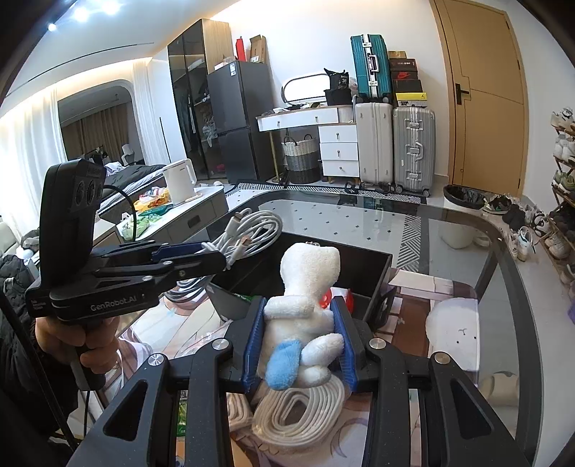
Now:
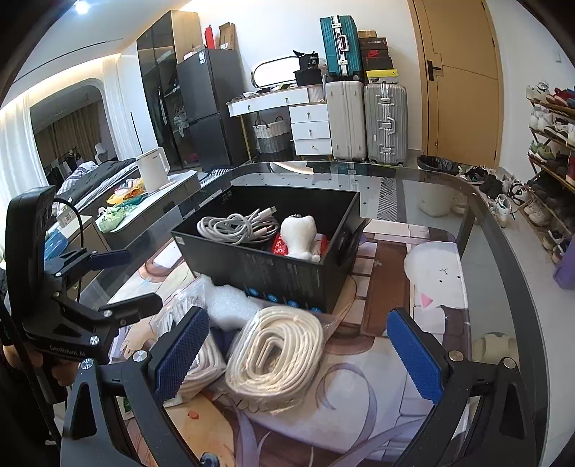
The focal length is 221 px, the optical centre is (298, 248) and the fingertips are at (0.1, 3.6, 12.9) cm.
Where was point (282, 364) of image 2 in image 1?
[305, 419]
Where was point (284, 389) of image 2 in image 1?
[305, 441]
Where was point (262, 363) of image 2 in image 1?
[286, 415]
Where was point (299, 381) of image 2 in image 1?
[319, 434]
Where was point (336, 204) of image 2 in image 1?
[371, 268]
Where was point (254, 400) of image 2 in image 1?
[276, 446]
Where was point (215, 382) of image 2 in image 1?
[242, 429]
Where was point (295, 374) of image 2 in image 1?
[316, 428]
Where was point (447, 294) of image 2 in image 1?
[462, 355]
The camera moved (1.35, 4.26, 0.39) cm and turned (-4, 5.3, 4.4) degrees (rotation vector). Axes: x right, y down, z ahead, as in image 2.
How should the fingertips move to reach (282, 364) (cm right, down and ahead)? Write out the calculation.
Match in image 1: (305, 419)
Lens distortion: too large to triangulate
Depth ≈ 13.9 cm
Right of the camera ≈ -1.1 cm
Down from the camera ≈ 8.1 cm
Offset = (right, down, depth) − fingertips = (-1.1, 8.1, 13.9) − (0.1, 3.6, 12.9) = (-1.2, 4.5, 1.0) cm
If I closed now, would that point be between the fingertips? no
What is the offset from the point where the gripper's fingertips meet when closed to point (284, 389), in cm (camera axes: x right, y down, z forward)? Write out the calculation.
Match in image 1: (305, 441)
Lens distortion: too large to triangulate
Depth ≈ 12.6 cm
Right of the camera ≈ -0.9 cm
Down from the camera ≈ 9.4 cm
Offset = (right, down, depth) − fingertips = (-0.9, 9.4, 12.6) − (0.1, 3.6, 12.9) = (-1.0, 5.8, -0.3) cm
If I closed now, would that point be between the fingertips? no
